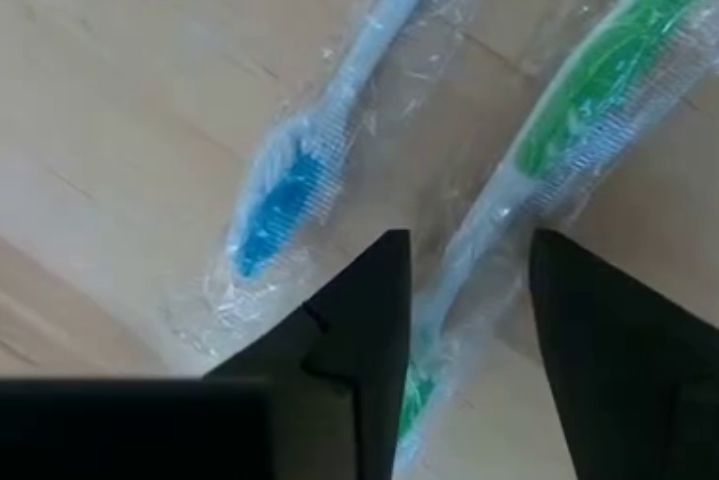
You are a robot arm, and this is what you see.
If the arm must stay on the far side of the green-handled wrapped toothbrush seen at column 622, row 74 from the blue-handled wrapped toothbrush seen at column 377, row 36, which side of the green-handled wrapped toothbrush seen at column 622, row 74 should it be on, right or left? Right
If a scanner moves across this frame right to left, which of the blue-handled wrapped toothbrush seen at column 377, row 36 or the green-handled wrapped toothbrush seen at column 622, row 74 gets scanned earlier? The green-handled wrapped toothbrush
